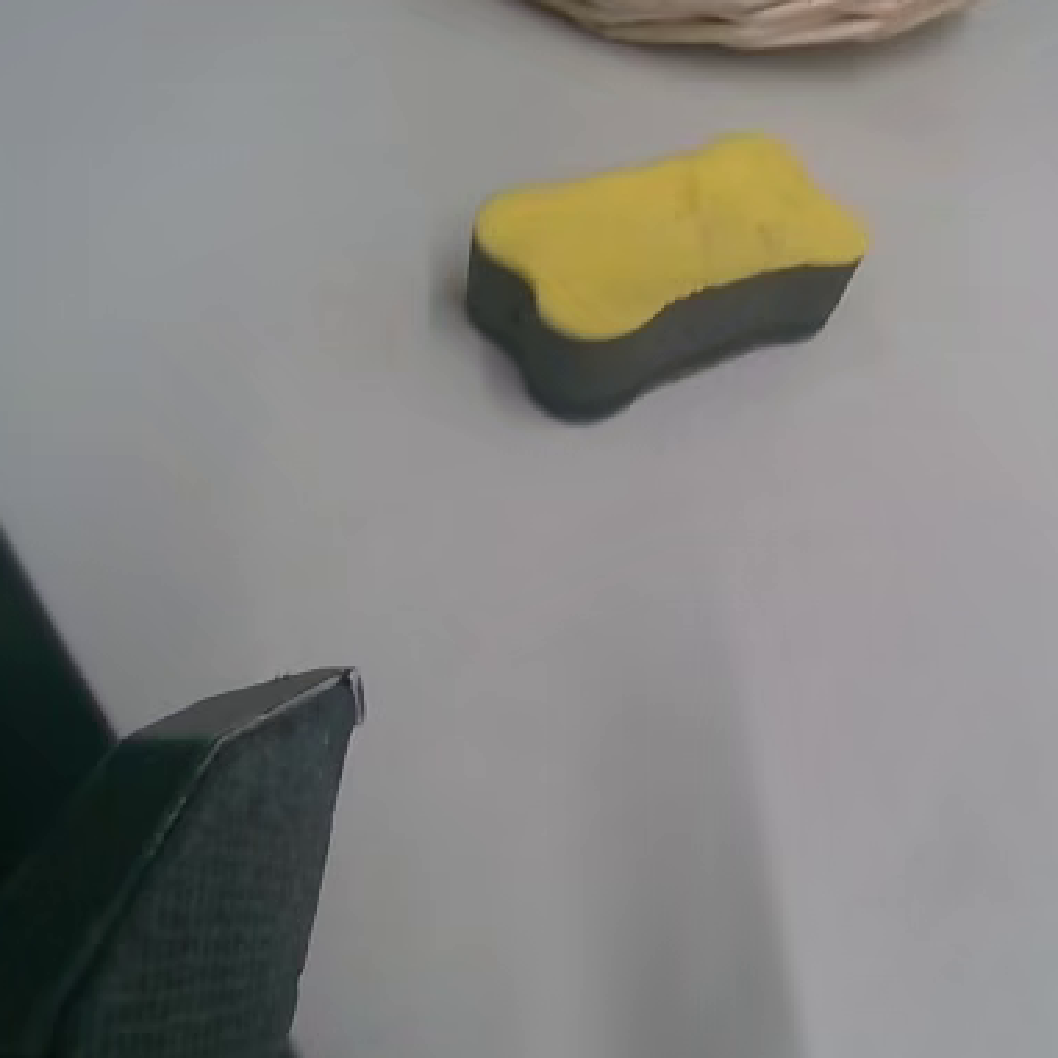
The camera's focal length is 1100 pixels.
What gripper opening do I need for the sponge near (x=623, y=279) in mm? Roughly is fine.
A grasp on the sponge near (x=623, y=279) requires a jaw opening of about 39mm.
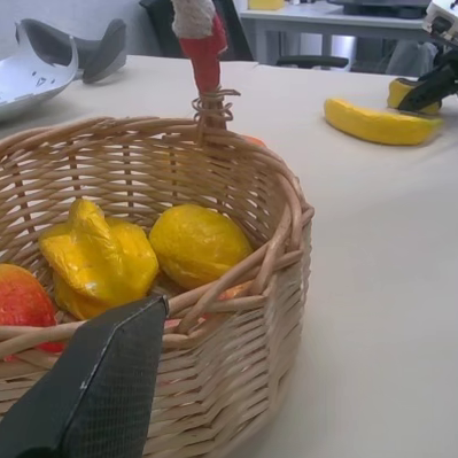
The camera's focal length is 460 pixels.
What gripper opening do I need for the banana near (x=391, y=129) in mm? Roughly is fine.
A grasp on the banana near (x=391, y=129) requires a jaw opening of about 35mm.
